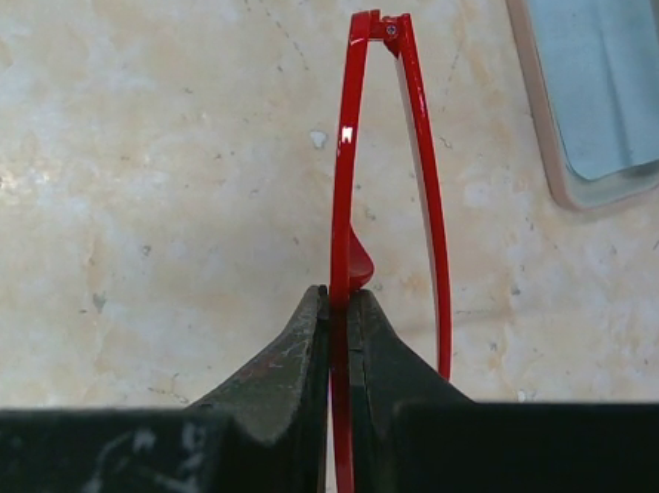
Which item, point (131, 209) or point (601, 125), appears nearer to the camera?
point (131, 209)

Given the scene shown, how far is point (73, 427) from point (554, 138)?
0.976 feet

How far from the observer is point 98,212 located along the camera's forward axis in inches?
9.63

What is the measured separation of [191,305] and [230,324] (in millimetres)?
19

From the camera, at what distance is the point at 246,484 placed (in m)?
0.041

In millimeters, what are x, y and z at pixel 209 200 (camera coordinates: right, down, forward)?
(-52, -20, 256)

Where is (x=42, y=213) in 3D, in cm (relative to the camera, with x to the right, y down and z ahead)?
(-11.6, -1.3, 23.9)

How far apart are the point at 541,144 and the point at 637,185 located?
0.060m

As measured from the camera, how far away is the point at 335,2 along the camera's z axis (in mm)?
266

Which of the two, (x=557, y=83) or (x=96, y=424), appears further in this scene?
(x=557, y=83)

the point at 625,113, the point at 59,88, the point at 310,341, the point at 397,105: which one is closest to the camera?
the point at 310,341

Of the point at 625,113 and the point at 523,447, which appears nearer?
the point at 523,447

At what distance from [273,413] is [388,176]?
8.46 inches

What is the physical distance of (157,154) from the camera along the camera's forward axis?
249mm

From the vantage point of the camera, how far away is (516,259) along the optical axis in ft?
0.980

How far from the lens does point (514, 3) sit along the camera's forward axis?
11.31 inches

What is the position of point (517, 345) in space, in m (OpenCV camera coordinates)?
(0.098, 0.052, 0.301)

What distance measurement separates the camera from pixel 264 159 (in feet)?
0.858

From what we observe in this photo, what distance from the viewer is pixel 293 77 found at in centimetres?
26.3

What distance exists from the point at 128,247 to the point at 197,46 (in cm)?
9.2

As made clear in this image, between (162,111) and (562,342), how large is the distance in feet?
0.764

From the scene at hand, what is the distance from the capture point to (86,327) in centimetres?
24.6

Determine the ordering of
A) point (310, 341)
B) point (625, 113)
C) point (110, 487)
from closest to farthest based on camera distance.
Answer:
point (110, 487) → point (310, 341) → point (625, 113)
